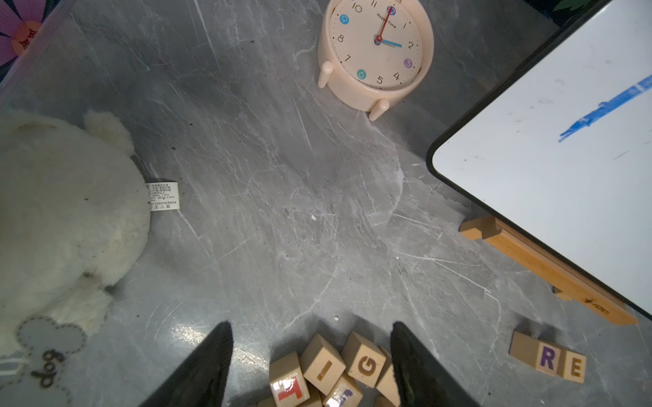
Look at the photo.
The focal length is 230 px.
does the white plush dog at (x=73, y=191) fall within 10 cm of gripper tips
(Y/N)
N.
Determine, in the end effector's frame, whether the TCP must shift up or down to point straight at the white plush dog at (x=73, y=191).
up
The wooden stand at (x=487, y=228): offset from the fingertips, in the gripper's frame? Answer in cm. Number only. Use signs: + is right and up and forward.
17.8, -3.8, 13.7
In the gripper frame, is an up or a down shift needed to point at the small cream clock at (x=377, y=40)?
up
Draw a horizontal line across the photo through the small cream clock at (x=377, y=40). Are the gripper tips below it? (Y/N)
Y.
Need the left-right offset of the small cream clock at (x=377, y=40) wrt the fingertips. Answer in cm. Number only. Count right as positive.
6.5
